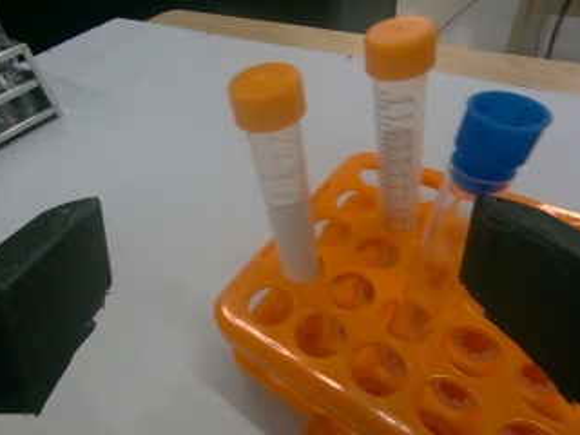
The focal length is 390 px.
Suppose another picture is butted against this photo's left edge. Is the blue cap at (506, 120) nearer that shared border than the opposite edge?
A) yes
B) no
B

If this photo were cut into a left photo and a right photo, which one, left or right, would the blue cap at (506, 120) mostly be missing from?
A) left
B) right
A

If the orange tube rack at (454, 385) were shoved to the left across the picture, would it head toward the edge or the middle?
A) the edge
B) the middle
B

